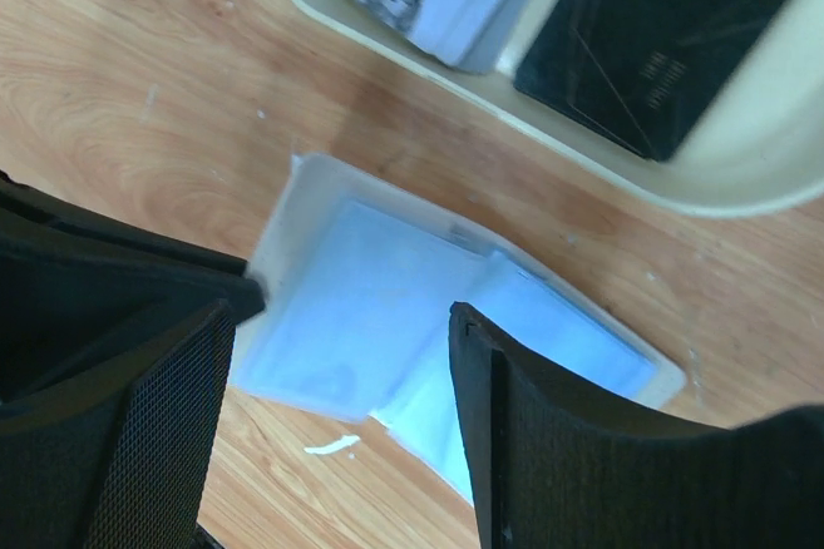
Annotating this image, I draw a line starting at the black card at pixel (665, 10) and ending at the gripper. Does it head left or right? Left.
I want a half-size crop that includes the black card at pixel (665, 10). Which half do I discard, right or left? Left.
